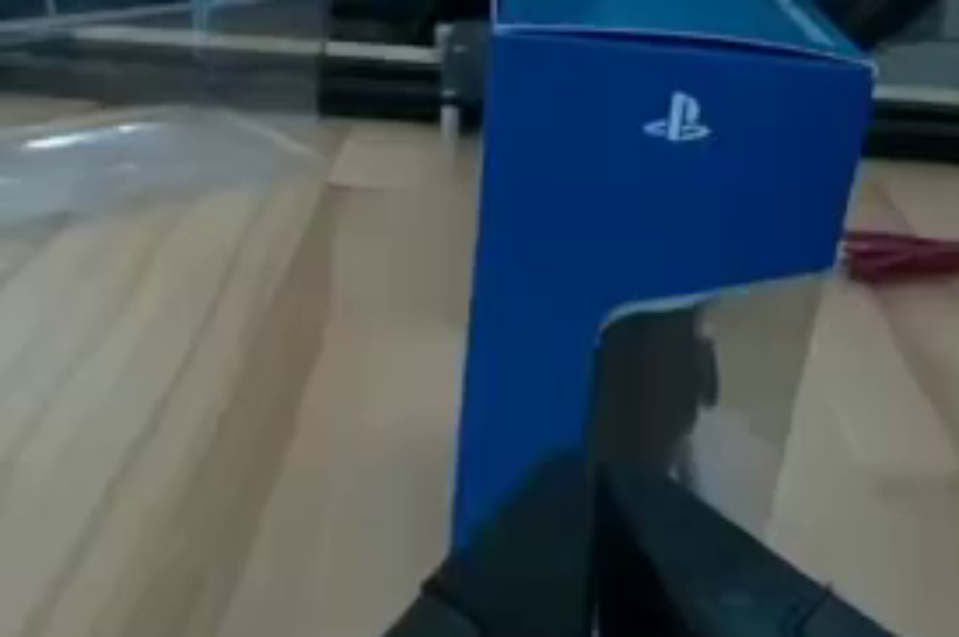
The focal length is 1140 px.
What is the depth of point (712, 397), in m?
0.23
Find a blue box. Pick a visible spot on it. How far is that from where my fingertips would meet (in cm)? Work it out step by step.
Where the fingertips would meet: pixel (610, 517), depth ≈ 11.0 cm
Blue box: pixel (680, 85), depth ≈ 18.9 cm
Forward = object depth - fingertip depth = 18.9 - 11.0 = 7.9 cm
Right of the fingertips ≈ 1.9 cm
Down from the fingertips ≈ -5.8 cm
Distance = √(forward² + right² + down²) = √(7.9² + 1.9² + (-5.8)²) = 10.0 cm
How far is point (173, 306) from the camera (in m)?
0.49
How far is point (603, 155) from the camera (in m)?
0.20
